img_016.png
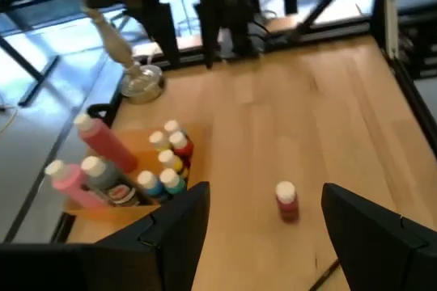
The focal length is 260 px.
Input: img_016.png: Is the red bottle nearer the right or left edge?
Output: Left.
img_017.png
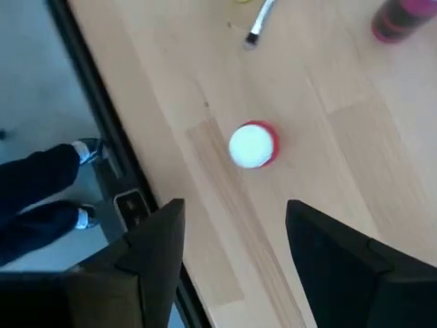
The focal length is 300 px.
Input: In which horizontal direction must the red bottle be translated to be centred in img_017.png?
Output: Left.
